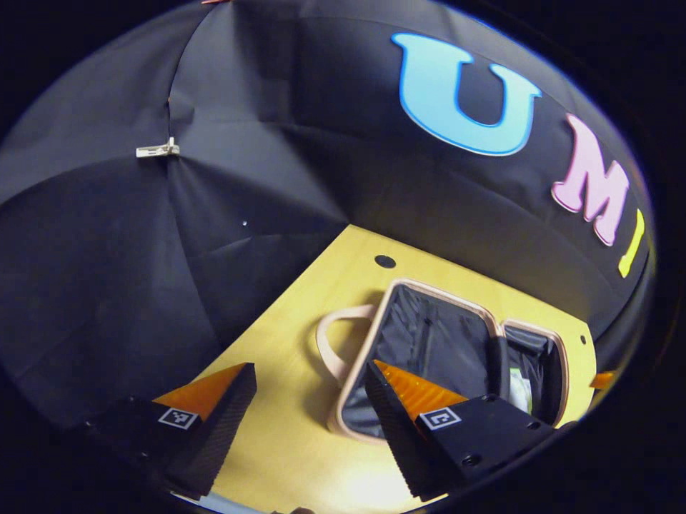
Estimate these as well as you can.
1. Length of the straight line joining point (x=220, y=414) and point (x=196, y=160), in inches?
approx 20.6 inches
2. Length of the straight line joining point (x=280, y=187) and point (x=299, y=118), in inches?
approx 8.3 inches
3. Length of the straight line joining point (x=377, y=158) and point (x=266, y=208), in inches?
approx 12.4 inches
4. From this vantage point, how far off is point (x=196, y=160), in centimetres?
38.3 centimetres from the camera.
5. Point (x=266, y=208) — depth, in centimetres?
The camera is 56.1 centimetres from point (x=266, y=208).
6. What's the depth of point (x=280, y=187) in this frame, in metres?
Roughly 0.549 metres.
